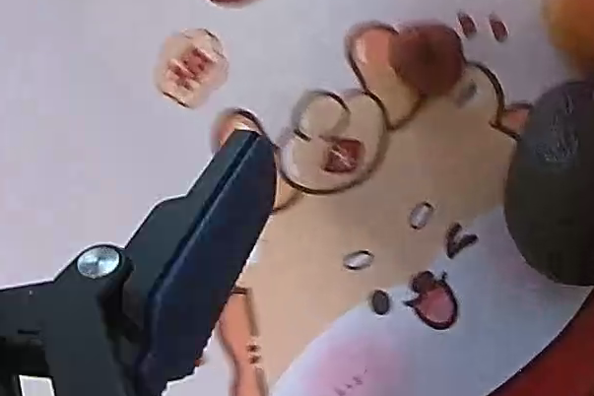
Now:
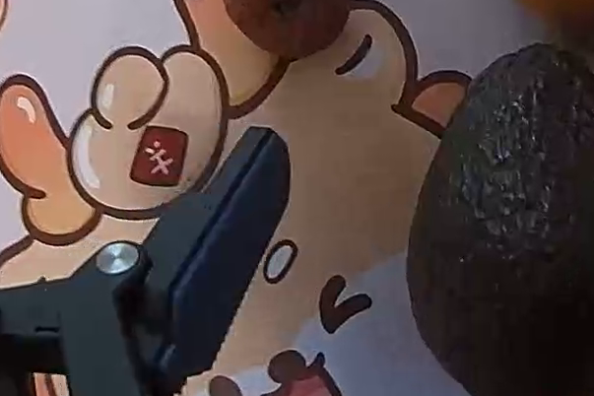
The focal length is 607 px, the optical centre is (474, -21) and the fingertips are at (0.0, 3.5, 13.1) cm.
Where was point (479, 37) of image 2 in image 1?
[541, 82]
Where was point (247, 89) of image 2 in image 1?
[400, 115]
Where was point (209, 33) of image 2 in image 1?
[374, 82]
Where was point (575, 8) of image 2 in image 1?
out of view
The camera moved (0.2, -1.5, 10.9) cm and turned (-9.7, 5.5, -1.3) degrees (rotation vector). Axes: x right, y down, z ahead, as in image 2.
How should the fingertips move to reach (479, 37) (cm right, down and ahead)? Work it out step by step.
Same point in image 1: (541, 82)
Lens distortion: small
Without the rotation = (541, 82) rotated by (9.7, -5.5, 1.3) degrees = (481, -21)
Parallax in y = -21 − 37 = -58 px
Pixels from centre = -21 − (-21) = 0 px
Depth = (focal length × move down − pixels from centre × move ahead) / parallax = (607 × (-1.5) − 0 × 10.9) / (-58) = (-910.5 − 0) / (-58) = -910.5 / (-58) = 15.7 cm
Right of the camera = (x − centre x) × depth / focal length = (479 − 474) × 15.7 / 607 = 0.1 cm
Down from the camera = (y − centre y) × depth / focal length = (37 − (-21)) × 15.7 / 607 = 1.5 cm
From the fingertips = (right, down, depth) − fingertips = (0.1, 1.5, 15.7) − (0.0, 3.5, 13.1) = (0.1, -2.0, 2.6) cm
Between the fingers? no
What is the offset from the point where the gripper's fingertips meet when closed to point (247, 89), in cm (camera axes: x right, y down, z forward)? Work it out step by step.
Same point in image 1: (400, 115)
Lens distortion: too large to triangulate
Estimated depth ≈ 15.0 cm
Right of the camera ≈ -6.0 cm
Down from the camera ≈ 2.9 cm
From the fingertips = (right, down, depth) − fingertips = (-6.0, 2.9, 15.0) − (0.0, 3.5, 13.1) = (-6.0, -0.6, 1.9) cm
Between the fingers? no
